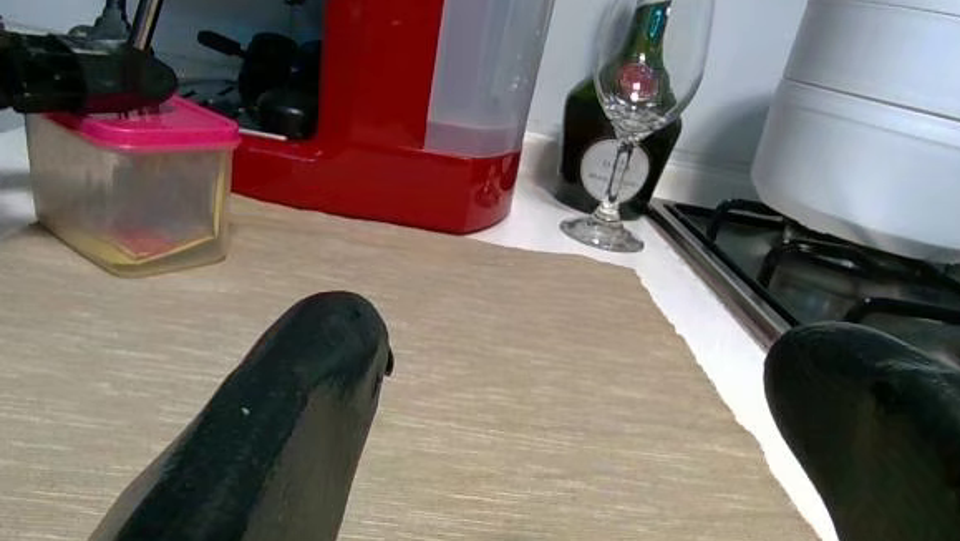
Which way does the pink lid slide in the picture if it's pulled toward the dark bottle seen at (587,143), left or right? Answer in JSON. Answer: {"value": "right"}
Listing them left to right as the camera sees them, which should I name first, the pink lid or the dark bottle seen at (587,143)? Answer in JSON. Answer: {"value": "the pink lid"}
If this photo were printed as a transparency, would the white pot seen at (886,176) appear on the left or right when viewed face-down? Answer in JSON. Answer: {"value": "left"}
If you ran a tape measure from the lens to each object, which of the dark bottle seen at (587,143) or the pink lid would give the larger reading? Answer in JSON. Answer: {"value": "the dark bottle"}
